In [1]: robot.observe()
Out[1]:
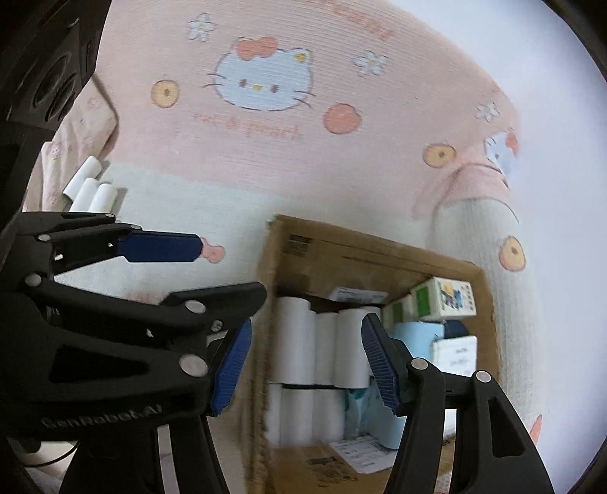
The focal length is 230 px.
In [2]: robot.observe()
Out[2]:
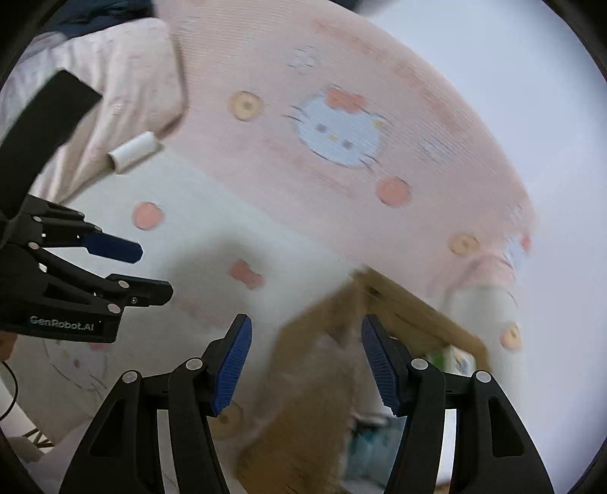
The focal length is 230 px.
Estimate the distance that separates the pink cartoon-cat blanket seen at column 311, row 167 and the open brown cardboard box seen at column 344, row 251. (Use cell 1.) about 285 mm
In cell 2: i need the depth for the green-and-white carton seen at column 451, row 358 about 257 mm
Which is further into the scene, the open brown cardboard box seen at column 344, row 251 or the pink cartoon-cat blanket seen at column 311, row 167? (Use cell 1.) the pink cartoon-cat blanket
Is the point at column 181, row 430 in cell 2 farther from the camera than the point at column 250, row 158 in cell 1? no
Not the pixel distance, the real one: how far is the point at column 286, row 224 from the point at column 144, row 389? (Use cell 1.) about 164 mm
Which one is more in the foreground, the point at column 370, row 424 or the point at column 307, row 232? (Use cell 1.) the point at column 307, row 232
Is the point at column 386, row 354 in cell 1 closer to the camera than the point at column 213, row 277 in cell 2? yes
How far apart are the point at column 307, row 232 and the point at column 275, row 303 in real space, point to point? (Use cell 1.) about 105 mm
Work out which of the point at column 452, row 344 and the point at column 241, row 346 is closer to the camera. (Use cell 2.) the point at column 241, row 346
